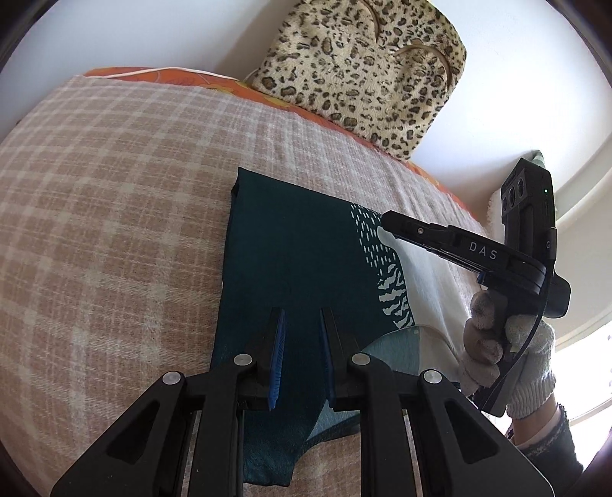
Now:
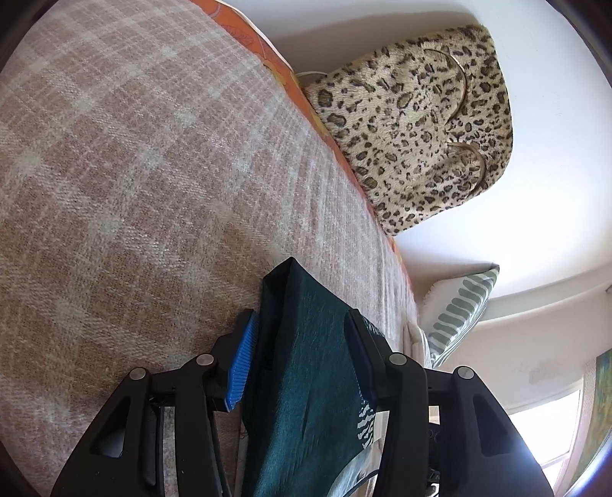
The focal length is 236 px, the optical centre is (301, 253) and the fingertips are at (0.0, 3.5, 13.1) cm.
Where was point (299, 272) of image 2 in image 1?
[244, 174]
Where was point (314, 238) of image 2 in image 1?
[284, 166]
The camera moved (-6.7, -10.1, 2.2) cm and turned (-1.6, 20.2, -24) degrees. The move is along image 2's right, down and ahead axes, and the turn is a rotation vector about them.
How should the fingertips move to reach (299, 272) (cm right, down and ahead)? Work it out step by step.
In image 1: (244, 174)
Lens distortion: small
Corrected for the turn = (244, 174) rotated by (1.6, -20.2, 24) degrees = (193, 118)
Disparity in y = 118 − 272 = -154 px
Pixels from centre = 118 − 253 = -135 px
Depth = (focal length × move down − pixels from centre × move ahead) / disparity = (236 × (-10.1) − (-135) × 2.2) / (-154) = (-2383.6 − (-297)) / (-154) = -2086.6 / (-154) = 13.5 cm
Right of the camera = (x − centre x) × depth / focal length = (299 − 301) × 13.5 / 236 = -0.1 cm
Down from the camera = (y − centre y) × depth / focal length = (272 − 253) × 13.5 / 236 = 1.1 cm
Offset = (right, down, depth) − fingertips = (-0.1, 1.1, 13.5) − (0.0, 3.5, 13.1) = (-0.1, -2.4, 0.4) cm
Between the fingers? no
